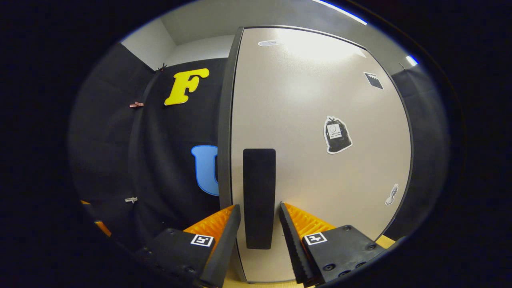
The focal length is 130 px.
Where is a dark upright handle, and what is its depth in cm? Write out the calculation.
Position in the image: (259, 192)
Endpoints: (243, 199), (275, 199)
Span in pixels = 275 - 243 = 32 px
Actual span: about 3.4 cm
Depth = focal length * actual span / span in pixels = 130 * 3.4 / 32 = 13.8 cm
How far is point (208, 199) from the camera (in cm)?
56.3
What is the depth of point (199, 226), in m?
0.08
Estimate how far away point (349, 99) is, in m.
0.14
